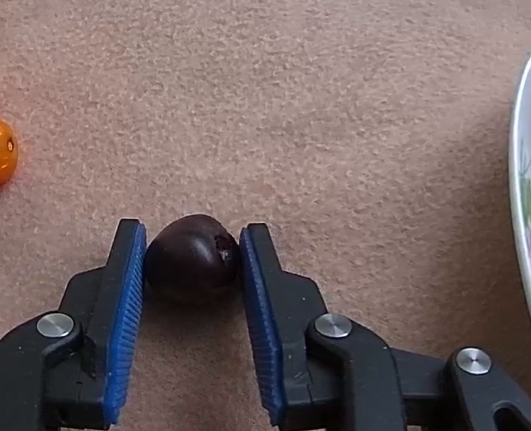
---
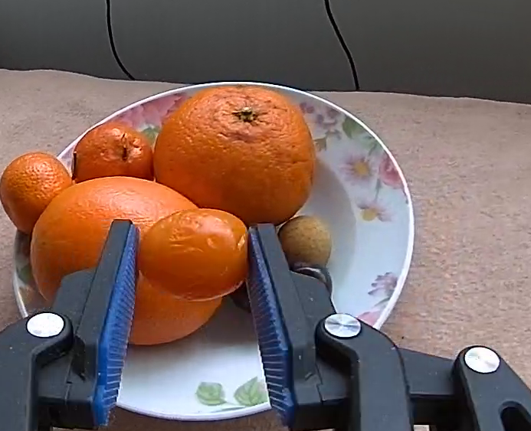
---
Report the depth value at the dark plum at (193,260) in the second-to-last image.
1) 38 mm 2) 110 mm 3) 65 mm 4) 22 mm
2
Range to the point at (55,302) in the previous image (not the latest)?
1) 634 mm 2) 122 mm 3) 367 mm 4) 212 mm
2
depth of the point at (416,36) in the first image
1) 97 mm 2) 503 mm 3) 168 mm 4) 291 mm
3
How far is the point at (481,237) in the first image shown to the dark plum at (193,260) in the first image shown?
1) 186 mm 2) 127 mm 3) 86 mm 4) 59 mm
3
